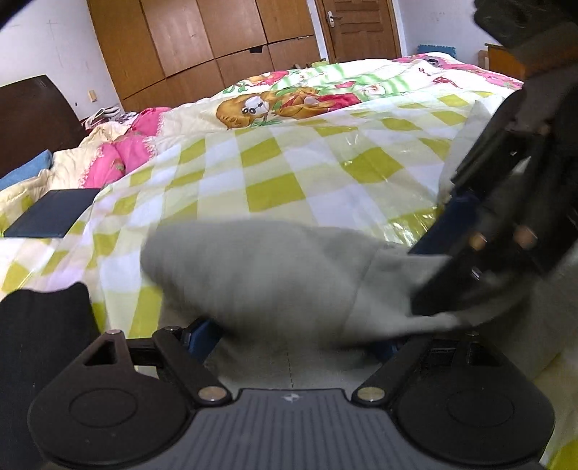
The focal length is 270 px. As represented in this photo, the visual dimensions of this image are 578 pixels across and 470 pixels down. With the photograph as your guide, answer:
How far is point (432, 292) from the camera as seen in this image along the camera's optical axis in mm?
105

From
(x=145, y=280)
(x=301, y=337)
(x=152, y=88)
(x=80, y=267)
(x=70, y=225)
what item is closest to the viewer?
(x=301, y=337)

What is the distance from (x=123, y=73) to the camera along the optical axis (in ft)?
4.826

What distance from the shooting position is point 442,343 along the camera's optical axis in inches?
3.39

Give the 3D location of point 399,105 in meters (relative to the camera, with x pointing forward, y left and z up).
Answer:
(0.438, -0.209, 0.279)

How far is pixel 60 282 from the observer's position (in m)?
0.220

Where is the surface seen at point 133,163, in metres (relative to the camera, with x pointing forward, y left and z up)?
(0.507, 0.352, 0.192)

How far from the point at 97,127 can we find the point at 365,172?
1127 millimetres

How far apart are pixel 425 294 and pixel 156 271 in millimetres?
130

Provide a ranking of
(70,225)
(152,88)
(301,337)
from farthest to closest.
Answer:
(152,88) → (70,225) → (301,337)

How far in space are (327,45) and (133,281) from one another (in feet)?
9.413

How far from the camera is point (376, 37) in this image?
2112 millimetres

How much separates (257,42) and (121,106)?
118.6cm

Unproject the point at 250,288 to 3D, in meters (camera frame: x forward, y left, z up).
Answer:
(0.112, 0.017, -0.016)

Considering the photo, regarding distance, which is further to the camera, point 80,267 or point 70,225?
point 70,225

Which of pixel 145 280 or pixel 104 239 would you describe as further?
pixel 104 239

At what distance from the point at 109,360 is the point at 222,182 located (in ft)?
0.864

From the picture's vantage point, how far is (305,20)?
1.554 m

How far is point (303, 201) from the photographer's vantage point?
0.245 meters

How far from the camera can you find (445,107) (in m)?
0.405

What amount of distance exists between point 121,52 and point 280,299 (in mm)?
2369

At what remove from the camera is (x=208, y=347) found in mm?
109
